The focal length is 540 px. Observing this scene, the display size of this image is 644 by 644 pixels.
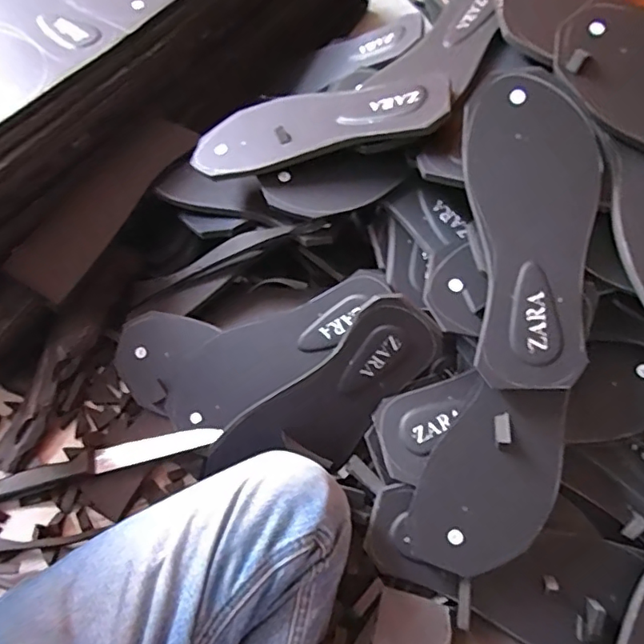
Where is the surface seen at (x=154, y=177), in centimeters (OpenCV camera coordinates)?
(-18.4, -15.9, 58.8)

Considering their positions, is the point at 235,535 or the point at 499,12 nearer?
the point at 235,535

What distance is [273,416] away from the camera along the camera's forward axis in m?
0.498

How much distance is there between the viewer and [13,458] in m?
0.541

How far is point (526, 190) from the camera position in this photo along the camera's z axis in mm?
434

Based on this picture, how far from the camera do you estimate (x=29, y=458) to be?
548 millimetres

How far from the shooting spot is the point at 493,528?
0.432 metres

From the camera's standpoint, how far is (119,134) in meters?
0.583

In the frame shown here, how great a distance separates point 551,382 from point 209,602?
0.300 metres

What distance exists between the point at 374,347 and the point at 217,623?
242 millimetres

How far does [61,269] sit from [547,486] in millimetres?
489

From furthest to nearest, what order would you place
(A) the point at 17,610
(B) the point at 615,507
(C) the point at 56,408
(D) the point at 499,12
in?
(C) the point at 56,408 → (D) the point at 499,12 → (B) the point at 615,507 → (A) the point at 17,610

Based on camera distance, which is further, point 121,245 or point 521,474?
point 121,245

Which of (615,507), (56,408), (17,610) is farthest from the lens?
(56,408)

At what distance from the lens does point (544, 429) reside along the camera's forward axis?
43.0cm

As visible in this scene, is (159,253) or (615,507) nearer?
(615,507)

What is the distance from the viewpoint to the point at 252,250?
0.549 meters

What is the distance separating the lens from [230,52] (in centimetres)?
69.6

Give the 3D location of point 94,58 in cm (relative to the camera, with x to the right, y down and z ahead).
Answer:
(-22.9, -26.6, 53.8)

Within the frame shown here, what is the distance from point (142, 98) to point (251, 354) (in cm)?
31.4

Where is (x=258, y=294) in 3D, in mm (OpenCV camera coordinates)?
(-70, -31, 595)

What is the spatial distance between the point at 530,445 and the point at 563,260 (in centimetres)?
14.9

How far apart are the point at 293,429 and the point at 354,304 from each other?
0.129 m
